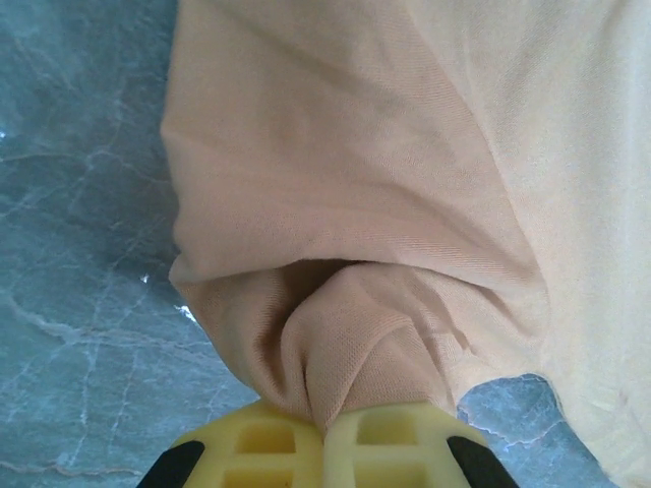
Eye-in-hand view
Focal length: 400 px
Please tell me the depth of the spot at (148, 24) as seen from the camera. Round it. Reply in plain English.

The spot at (148, 24) sits 3 inches from the camera.

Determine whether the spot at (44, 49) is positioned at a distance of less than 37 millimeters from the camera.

nope

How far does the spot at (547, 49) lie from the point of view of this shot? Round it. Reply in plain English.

The range from the camera to the spot at (547, 49) is 4 inches.

